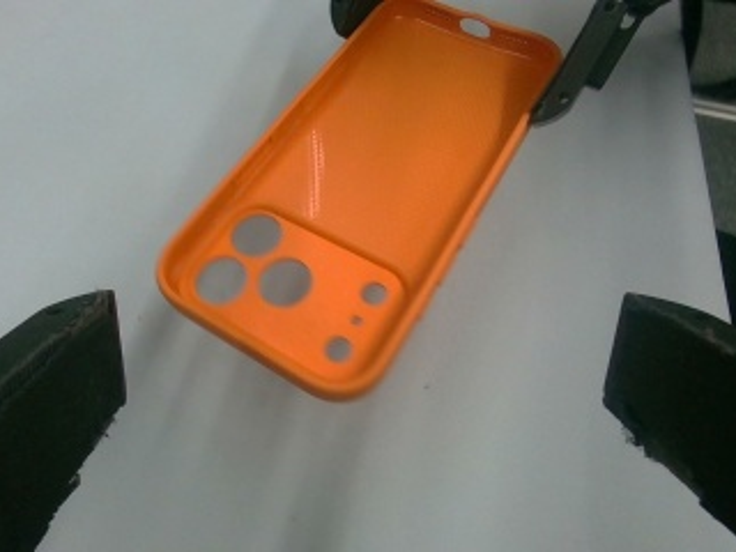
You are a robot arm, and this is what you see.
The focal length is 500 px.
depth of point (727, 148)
I'd say 117.6 cm.

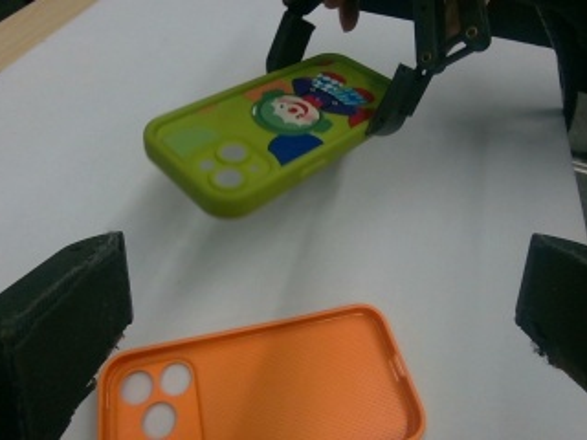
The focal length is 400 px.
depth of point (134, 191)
I'd say 27.9 cm.

